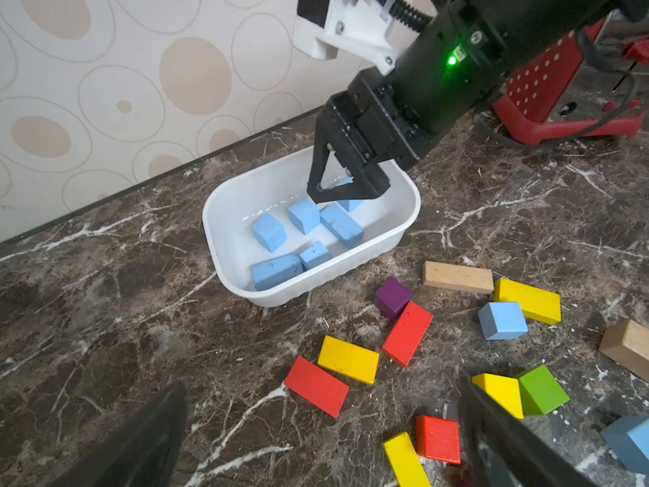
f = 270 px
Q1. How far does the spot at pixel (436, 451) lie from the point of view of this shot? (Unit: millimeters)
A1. The spot at pixel (436, 451) has a depth from the camera of 229 mm.

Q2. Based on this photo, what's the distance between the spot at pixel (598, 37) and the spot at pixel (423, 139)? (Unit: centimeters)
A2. Measured in 3D, the distance from the spot at pixel (598, 37) to the spot at pixel (423, 139) is 31.9 cm.

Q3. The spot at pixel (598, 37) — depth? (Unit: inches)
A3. The distance from the camera to the spot at pixel (598, 37) is 12.3 in.

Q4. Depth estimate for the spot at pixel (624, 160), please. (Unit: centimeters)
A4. From the lens, the spot at pixel (624, 160) is about 40.5 cm away.

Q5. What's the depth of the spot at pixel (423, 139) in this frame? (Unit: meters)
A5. The z-distance from the camera to the spot at pixel (423, 139) is 0.187 m.

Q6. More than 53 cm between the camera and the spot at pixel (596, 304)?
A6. No.

